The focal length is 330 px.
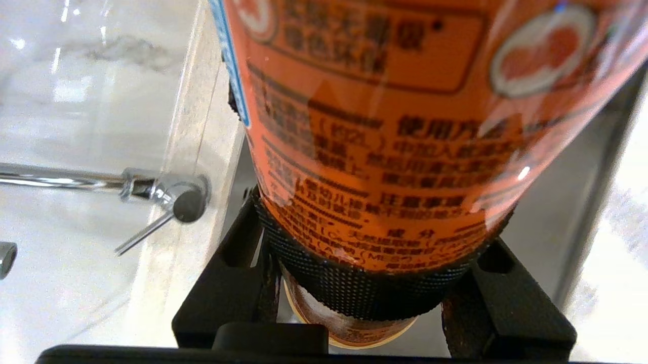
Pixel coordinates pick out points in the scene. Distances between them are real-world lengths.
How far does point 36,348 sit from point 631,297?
2.129 feet

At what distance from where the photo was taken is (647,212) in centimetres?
19.0

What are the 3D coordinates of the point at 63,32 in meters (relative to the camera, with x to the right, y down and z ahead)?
(-0.301, -0.177, 0.372)

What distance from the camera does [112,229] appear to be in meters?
0.469

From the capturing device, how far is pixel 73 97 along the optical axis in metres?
0.393

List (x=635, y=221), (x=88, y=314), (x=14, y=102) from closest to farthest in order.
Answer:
(x=635, y=221), (x=14, y=102), (x=88, y=314)

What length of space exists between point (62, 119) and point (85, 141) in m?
0.034

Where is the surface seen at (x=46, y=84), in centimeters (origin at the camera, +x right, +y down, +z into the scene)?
(-32.1, -11.8, 37.3)

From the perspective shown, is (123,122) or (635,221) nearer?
(635,221)

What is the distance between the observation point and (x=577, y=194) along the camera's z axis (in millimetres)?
221

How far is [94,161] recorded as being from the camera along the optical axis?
425 millimetres

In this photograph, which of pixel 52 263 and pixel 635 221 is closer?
pixel 635 221

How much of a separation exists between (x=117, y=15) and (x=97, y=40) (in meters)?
0.040

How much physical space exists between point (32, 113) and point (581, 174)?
539mm

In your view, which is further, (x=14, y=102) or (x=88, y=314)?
(x=88, y=314)

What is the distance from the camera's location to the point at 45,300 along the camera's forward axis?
17.16 inches

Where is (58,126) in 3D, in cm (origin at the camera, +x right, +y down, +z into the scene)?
(-32.1, -7.3, 39.0)

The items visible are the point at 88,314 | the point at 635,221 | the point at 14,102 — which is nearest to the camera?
the point at 635,221

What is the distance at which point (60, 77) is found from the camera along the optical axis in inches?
14.97

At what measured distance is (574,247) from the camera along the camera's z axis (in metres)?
0.216

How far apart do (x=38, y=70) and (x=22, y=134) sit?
0.249 ft

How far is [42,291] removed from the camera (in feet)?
1.412

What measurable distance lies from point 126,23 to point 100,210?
251mm
